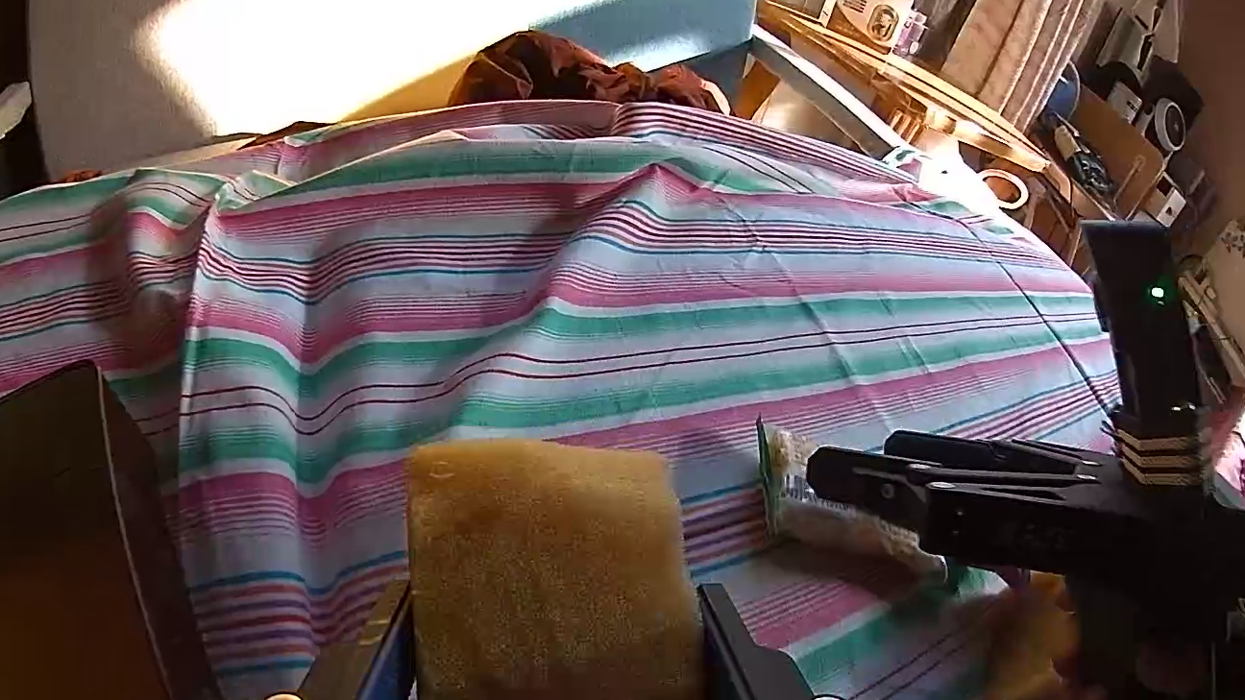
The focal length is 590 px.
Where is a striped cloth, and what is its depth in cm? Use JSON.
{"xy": [653, 343], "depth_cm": 28.3}
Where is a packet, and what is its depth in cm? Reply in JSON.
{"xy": [807, 507], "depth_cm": 21.6}
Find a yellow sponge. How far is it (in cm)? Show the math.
Pixel: (548, 622)
Endpoints: (413, 629), (697, 605)
Span in pixels = √((697 − 413)² + (629 − 605)²) = 285 px
Real span ≈ 5.3 cm
Distance = focal length × real span ÷ span in pixels = 590 × 5.3 ÷ 285 = 11.0 cm
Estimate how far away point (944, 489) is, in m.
0.139
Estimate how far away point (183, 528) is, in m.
0.185
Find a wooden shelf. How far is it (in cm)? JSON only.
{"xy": [922, 84], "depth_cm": 79.6}
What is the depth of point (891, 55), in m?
0.887
